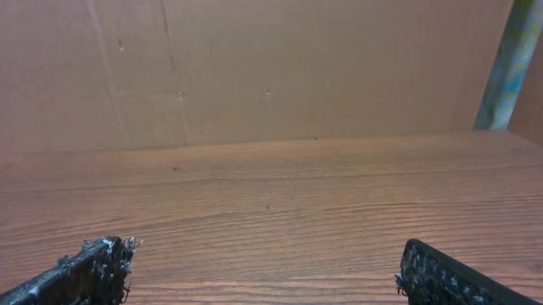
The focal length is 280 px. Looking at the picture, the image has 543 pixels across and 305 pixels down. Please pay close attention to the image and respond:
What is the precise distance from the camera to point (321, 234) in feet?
1.176

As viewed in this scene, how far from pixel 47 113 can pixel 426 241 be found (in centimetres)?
76.3

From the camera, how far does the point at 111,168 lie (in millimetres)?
559

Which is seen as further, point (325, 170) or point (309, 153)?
point (309, 153)

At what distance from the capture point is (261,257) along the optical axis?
0.328m

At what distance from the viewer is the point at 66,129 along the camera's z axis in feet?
2.038

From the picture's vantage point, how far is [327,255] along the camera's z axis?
0.326 m

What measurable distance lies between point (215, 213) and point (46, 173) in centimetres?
40.5

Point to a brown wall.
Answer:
(255,68)

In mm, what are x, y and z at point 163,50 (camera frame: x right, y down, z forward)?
(-215, -205, 557)

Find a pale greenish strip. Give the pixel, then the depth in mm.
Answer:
(509, 59), 574 mm

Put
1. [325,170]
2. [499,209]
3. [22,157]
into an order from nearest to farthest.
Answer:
[499,209]
[325,170]
[22,157]

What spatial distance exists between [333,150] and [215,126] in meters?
0.266

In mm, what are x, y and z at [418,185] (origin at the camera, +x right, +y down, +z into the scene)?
(242, 56, 444)

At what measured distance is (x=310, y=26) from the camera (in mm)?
542

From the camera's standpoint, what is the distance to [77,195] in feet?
1.553

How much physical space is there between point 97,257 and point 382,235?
1.126ft

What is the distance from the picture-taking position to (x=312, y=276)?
0.988ft

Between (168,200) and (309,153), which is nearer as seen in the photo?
(168,200)
